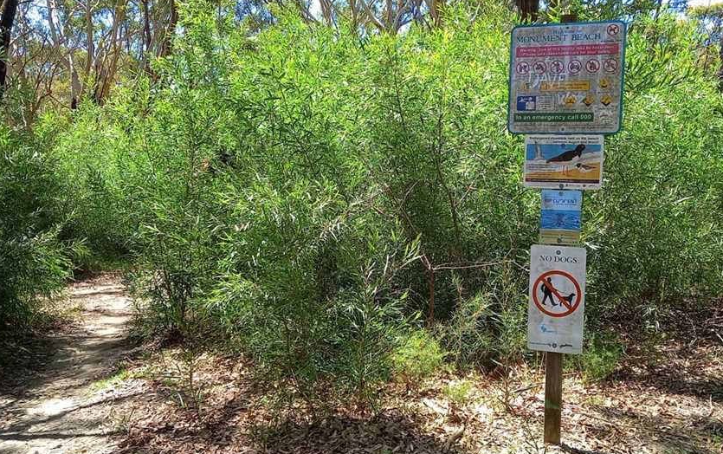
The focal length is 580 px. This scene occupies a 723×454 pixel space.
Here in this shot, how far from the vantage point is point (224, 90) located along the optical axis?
469 centimetres

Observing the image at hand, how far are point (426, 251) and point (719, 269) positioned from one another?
2363 mm

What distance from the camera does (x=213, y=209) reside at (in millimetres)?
4592

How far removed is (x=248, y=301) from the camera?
3220 millimetres

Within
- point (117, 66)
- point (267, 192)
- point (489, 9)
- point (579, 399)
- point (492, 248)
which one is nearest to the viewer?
point (267, 192)

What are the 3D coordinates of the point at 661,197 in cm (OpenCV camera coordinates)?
(224, -22, 427)

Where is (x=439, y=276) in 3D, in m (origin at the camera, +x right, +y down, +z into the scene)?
(0.64, 0.41, 4.70)

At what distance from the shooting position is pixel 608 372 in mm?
4170

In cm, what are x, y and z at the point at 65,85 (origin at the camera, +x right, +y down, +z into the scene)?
(-1590, -760, 3098)

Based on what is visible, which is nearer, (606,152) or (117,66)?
(606,152)

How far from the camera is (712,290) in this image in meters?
4.79

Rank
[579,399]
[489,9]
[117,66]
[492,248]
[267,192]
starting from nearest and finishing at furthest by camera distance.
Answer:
[267,192], [579,399], [492,248], [489,9], [117,66]

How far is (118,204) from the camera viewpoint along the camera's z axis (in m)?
6.51

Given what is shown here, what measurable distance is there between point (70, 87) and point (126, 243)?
2761cm

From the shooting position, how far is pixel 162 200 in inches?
196

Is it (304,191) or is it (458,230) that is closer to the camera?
(304,191)

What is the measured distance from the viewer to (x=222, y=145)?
14.8 ft

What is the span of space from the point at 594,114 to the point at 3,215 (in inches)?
216

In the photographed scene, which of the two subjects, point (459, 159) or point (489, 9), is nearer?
point (459, 159)

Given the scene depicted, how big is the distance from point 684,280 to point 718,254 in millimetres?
317

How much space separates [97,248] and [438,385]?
8.50m

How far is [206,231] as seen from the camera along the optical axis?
14.1 ft

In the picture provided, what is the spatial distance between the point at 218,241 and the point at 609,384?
121 inches
